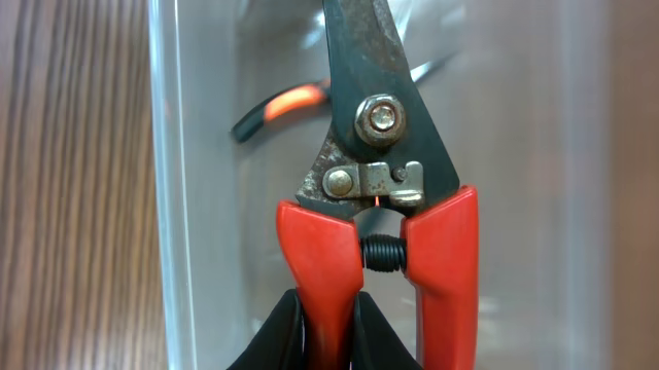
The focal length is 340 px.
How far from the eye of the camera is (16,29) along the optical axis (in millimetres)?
224

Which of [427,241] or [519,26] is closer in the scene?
[427,241]

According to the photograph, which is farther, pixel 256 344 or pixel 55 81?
pixel 55 81

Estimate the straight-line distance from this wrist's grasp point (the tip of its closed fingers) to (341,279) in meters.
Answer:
0.020

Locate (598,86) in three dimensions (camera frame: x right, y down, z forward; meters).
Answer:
(0.206, -0.074, 0.250)

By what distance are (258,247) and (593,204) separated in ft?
0.831

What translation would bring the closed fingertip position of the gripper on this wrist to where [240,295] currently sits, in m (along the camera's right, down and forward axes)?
(-0.061, 0.045, 0.142)

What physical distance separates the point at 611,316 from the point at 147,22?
405 millimetres

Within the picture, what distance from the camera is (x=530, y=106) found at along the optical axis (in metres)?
0.247

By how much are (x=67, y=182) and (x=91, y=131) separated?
1.54 inches

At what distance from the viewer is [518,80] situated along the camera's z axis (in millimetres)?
246

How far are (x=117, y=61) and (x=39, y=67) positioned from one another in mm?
52

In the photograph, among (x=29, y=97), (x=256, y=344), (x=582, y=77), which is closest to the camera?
(x=256, y=344)

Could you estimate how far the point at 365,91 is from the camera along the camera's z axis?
78 mm

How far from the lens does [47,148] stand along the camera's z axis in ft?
0.744

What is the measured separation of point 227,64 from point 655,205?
13.31 inches

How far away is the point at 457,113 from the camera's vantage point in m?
0.243

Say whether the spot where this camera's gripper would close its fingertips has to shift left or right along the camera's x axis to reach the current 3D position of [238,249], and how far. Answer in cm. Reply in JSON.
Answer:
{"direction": "left", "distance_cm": 6.2}

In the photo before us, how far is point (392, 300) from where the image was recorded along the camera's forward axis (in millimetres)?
243

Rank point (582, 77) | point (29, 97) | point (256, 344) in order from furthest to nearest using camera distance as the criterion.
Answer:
point (582, 77) → point (29, 97) → point (256, 344)

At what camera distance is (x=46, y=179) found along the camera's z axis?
227mm

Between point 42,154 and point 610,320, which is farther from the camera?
point 610,320

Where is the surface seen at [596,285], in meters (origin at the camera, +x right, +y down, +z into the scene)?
(0.207, 0.078, 0.253)

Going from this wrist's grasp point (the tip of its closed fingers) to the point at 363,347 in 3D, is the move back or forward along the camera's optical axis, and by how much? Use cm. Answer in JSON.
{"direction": "back", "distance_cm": 3.0}

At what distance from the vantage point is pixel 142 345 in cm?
23.3

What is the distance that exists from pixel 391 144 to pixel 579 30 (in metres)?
0.265

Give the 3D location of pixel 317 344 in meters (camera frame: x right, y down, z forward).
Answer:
(-0.002, 0.039, 0.080)
